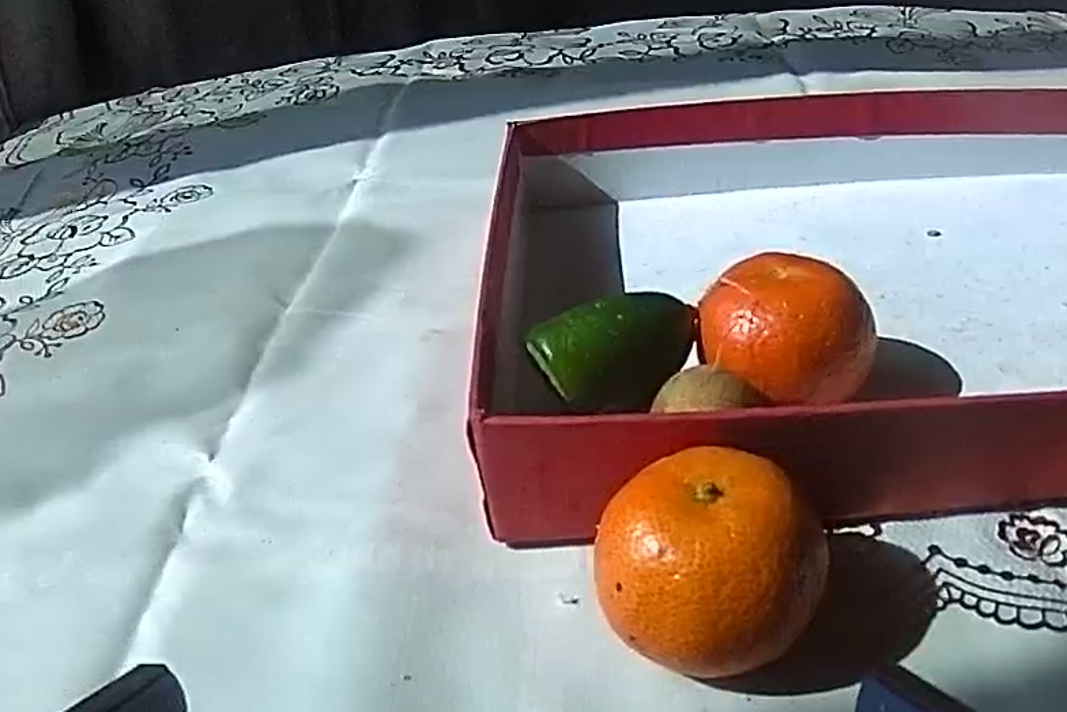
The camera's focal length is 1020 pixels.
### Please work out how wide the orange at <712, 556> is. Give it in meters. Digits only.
0.041

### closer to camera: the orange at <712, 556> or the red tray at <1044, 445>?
orange

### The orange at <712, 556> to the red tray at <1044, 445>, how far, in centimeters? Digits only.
8.6

